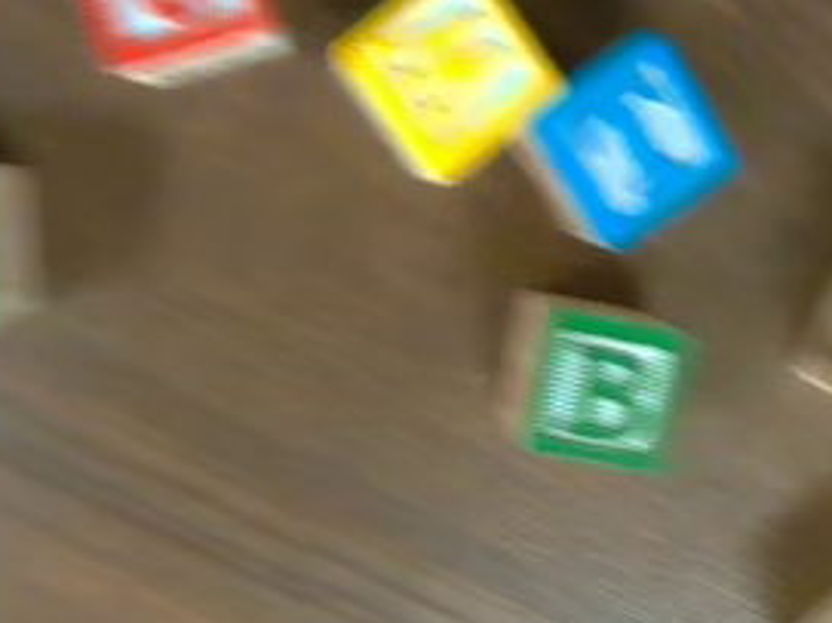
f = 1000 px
**Edge to edge, how wide is the green block at pixel [612, 369] in m?**
~0.031 m

**How wide should I open the fingers to get around the blue-topped block at pixel [633, 145] in m?**
~0.033 m

**Find the distance between the yellow block at pixel [443, 62] and the green block at pixel [612, 369]. Use m.**
~0.068 m

**How far does the camera sit from the green block at pixel [612, 369] in m?**
~0.203 m

